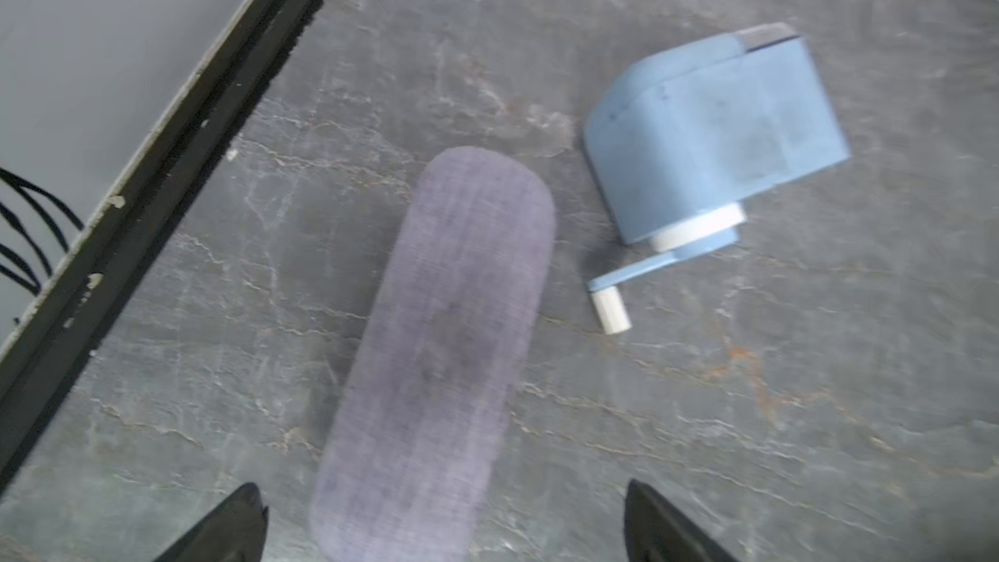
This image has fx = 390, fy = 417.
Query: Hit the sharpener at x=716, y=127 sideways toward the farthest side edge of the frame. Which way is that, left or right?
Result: left
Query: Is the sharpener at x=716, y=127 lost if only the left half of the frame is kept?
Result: yes
